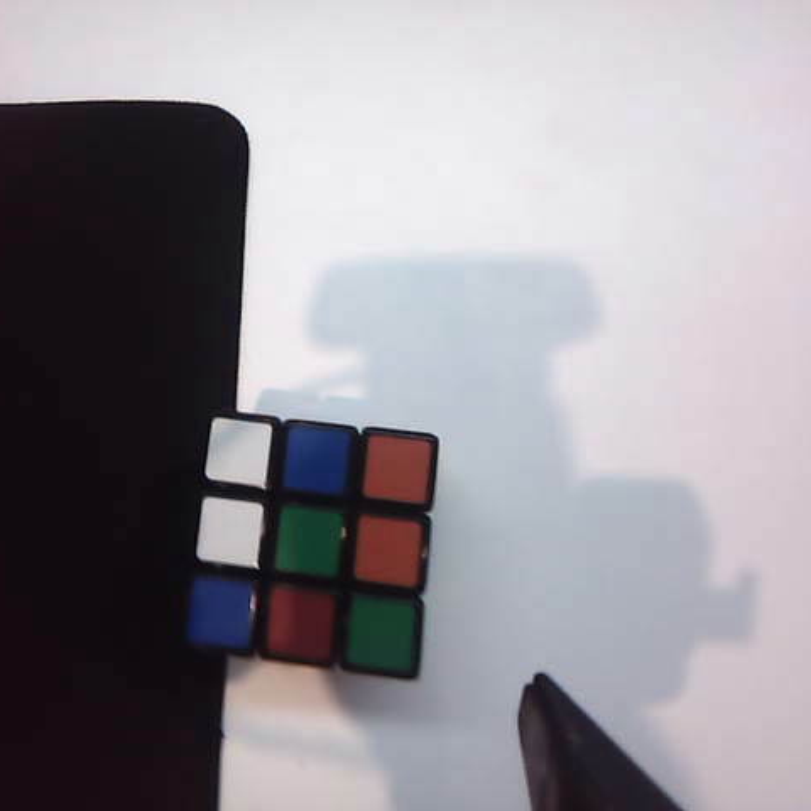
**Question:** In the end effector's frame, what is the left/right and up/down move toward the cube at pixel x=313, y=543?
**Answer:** right 0.8 cm / down 4.1 cm

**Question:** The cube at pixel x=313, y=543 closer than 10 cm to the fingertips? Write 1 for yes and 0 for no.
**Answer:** 1

